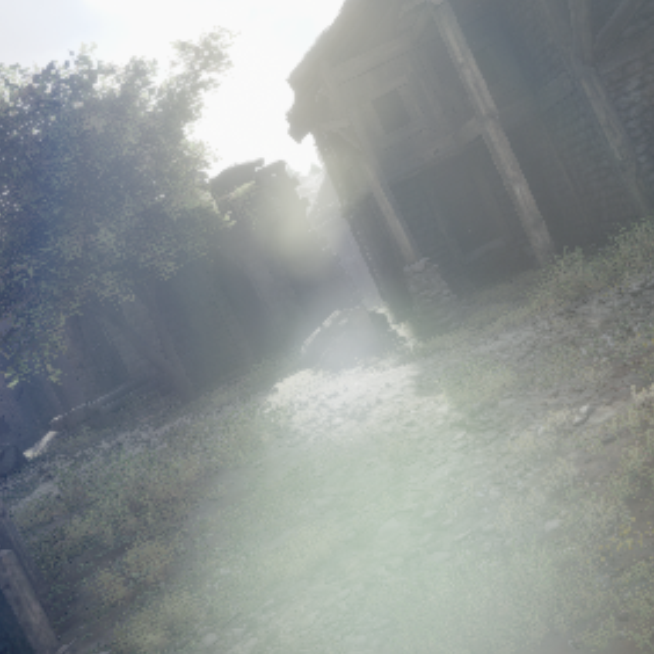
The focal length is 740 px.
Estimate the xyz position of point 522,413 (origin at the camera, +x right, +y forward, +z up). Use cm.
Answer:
(232, 890, -101)

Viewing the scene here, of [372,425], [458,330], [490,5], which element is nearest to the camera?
[372,425]

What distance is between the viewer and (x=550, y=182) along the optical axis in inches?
776

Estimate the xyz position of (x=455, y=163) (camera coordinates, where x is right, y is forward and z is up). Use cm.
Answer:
(387, 2212, 497)

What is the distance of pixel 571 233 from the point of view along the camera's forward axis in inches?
788

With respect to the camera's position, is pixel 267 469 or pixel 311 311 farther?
pixel 311 311

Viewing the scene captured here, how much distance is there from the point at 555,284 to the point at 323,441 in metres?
6.15

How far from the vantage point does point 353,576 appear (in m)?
6.83

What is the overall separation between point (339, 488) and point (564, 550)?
4.14m

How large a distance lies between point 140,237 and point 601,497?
59.8ft

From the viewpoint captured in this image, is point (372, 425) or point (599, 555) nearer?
point (599, 555)

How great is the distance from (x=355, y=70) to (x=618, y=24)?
6016 mm

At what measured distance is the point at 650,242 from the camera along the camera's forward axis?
13612 mm

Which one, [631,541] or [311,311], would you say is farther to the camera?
[311,311]

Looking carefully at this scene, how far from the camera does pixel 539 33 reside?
16.4 metres

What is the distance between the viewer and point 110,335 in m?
29.1

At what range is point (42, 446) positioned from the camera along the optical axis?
28.5 meters

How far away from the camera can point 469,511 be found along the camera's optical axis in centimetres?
698

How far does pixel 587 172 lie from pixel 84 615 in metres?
14.2

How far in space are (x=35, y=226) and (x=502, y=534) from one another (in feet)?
59.5

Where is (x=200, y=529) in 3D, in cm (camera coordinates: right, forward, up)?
(-161, 960, -255)

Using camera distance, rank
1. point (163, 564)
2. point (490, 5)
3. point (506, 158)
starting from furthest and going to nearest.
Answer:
point (490, 5), point (506, 158), point (163, 564)

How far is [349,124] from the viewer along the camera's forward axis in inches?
624
